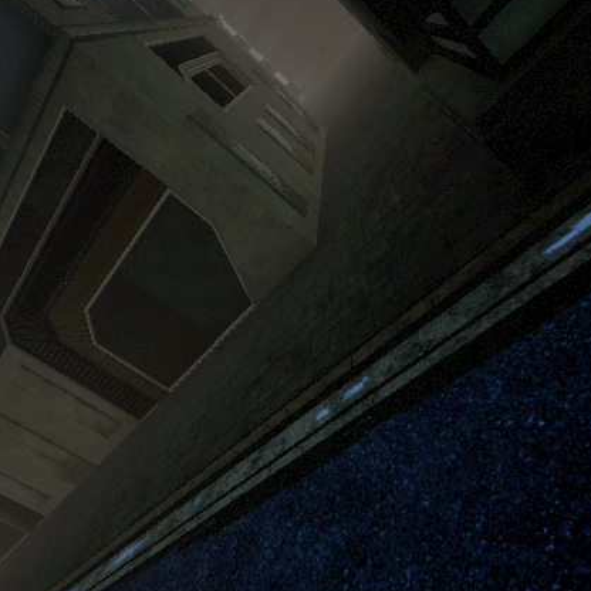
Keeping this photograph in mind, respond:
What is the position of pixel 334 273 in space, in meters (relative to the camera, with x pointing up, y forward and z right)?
(0.36, 8.23, 0.68)

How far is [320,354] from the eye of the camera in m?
6.56

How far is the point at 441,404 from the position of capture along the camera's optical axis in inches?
160

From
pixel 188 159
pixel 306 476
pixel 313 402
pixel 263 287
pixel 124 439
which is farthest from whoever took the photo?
pixel 124 439

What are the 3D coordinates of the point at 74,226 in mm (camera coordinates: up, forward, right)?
(1577, 10518, -5184)

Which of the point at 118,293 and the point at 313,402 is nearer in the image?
the point at 313,402

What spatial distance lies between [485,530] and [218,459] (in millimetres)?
5012

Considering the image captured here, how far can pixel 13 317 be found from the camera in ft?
39.5

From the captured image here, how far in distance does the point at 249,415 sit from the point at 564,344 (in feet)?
16.1

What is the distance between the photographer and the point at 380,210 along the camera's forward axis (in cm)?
841

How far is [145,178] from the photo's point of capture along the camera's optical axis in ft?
32.1

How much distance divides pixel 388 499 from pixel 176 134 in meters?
8.04

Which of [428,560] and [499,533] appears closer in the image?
[499,533]

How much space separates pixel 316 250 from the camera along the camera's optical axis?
33.1 feet

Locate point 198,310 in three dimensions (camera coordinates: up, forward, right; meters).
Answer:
(-0.42, 11.47, -2.50)

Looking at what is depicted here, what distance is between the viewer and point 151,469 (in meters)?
9.65

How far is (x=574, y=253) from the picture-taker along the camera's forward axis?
13.2ft

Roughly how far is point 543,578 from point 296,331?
5.66 metres

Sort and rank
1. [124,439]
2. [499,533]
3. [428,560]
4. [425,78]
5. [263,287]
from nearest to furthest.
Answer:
[499,533]
[428,560]
[425,78]
[263,287]
[124,439]

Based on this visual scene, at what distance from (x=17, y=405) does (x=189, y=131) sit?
34.2 feet

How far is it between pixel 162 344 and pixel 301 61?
134 ft

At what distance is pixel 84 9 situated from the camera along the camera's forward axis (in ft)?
32.8
